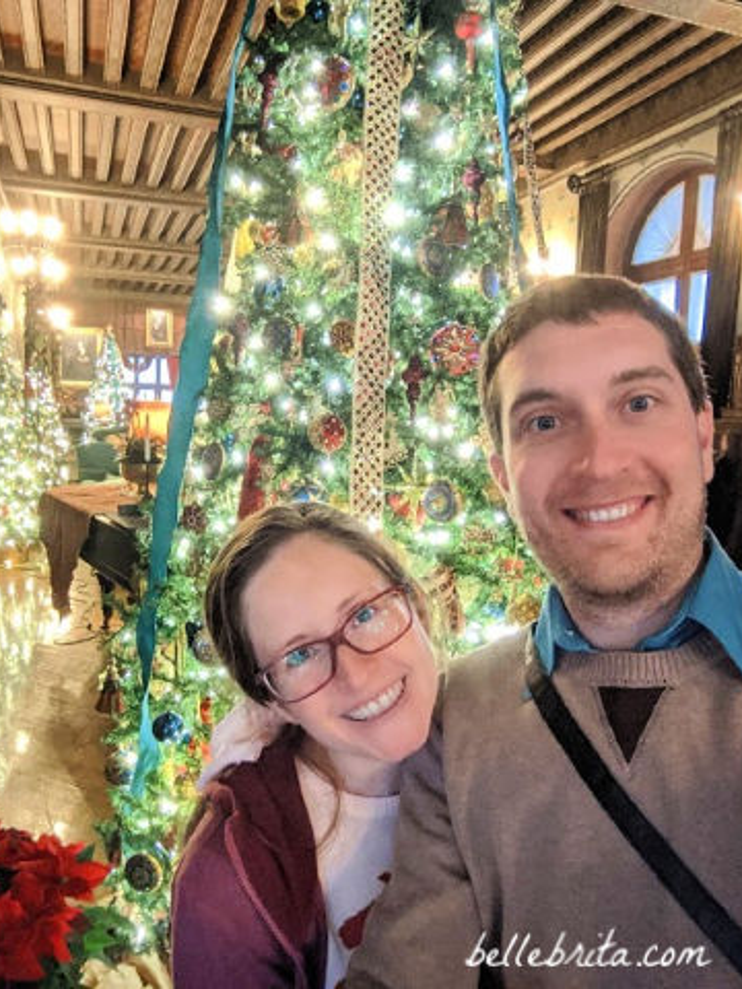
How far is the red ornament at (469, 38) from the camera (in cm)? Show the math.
Edges: (469, 10), (469, 73)
True size ~ 19.4 cm
Size in the image = 73 - 10 = 63 px
Focal length ~ 680 px
Depth = focal length * true size / size in the image = 680 * 19.4 / 63 = 209.4 cm
